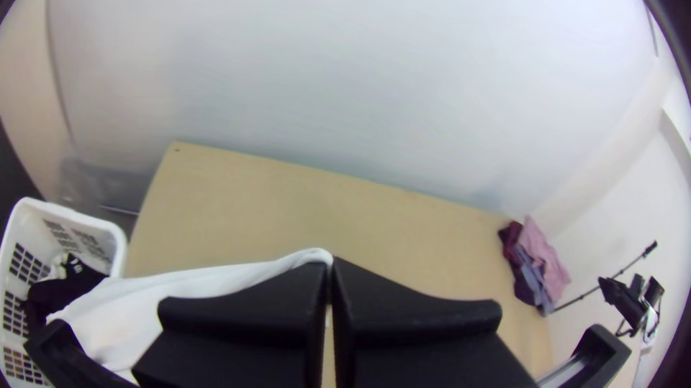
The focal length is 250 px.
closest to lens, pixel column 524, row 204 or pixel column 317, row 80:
Pixel column 317, row 80.
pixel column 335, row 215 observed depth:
508 mm.
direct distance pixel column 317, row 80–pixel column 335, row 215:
271 mm.
